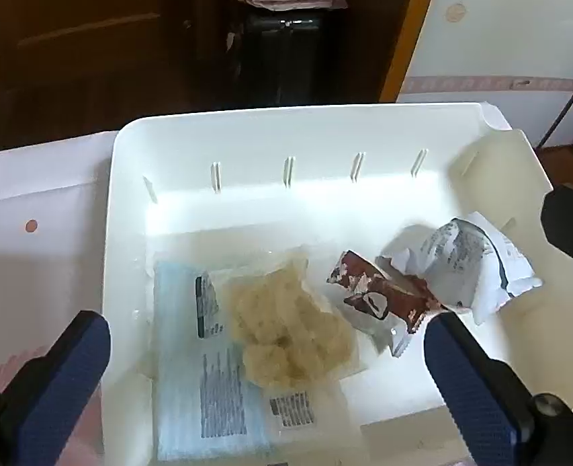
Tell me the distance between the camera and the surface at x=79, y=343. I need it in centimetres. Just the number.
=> 9.0
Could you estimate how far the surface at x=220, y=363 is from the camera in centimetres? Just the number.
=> 24.8
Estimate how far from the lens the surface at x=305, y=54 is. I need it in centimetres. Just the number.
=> 104.1
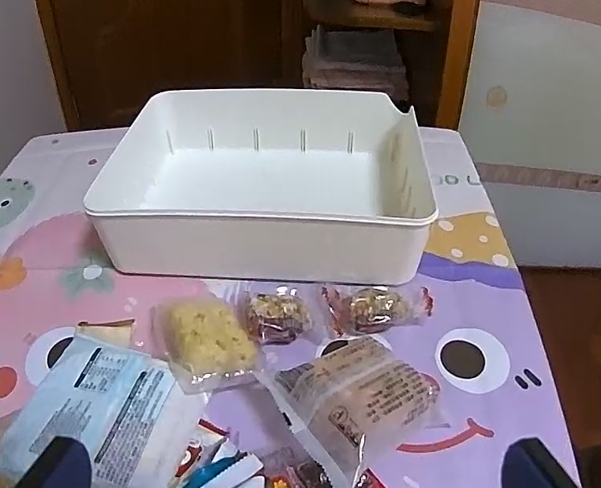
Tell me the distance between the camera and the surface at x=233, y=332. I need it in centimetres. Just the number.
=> 37.2
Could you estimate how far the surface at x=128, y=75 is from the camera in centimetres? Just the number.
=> 166.3
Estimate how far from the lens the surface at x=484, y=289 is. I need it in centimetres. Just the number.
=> 45.3
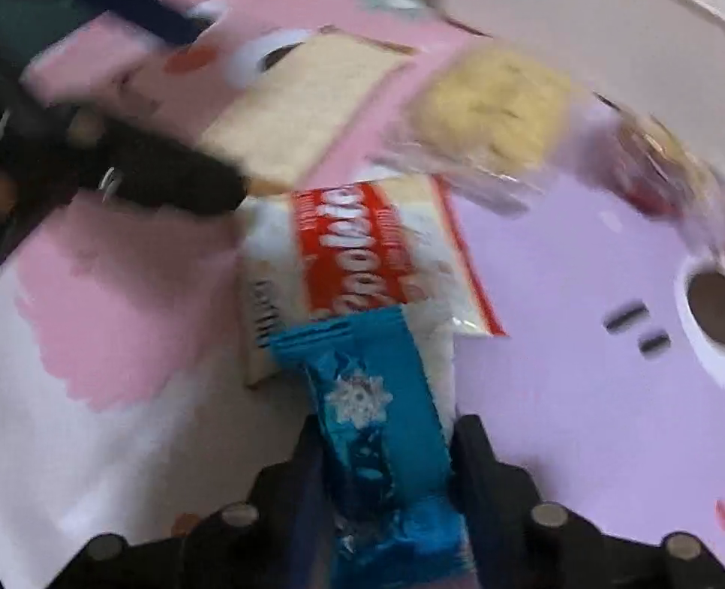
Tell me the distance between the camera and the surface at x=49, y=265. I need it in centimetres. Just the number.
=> 16.5
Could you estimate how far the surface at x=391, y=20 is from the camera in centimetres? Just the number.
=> 25.7
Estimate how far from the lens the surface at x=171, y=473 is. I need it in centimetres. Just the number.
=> 12.4
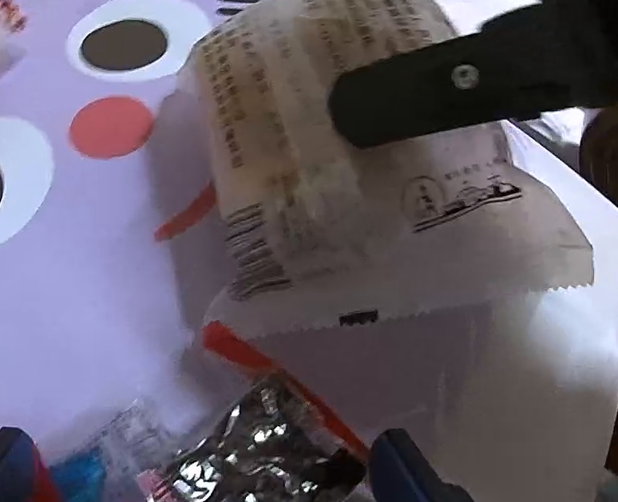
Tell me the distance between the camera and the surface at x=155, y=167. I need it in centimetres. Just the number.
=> 17.5
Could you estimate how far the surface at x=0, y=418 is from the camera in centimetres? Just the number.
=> 12.4
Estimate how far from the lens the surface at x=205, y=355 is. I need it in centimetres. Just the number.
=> 14.8
